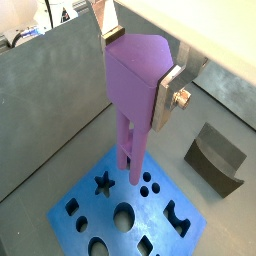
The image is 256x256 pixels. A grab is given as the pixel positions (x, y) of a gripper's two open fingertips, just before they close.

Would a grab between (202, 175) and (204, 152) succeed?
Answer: Yes

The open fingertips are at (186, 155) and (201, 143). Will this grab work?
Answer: No

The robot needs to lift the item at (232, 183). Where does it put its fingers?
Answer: [[220, 166], [228, 197]]

